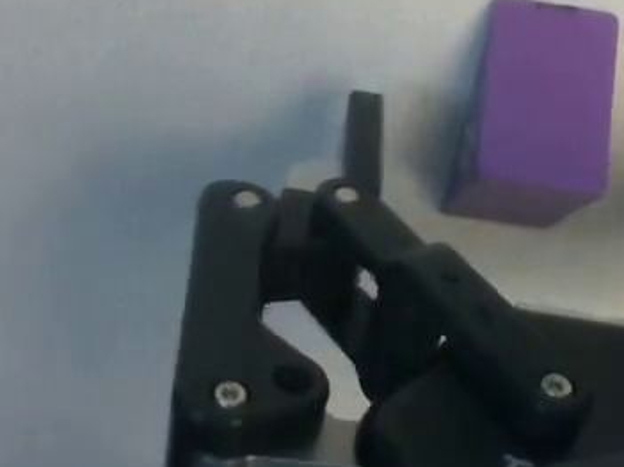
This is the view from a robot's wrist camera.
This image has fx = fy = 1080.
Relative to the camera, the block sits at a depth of 232 mm.
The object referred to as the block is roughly 53 mm long.
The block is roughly 30 mm across.
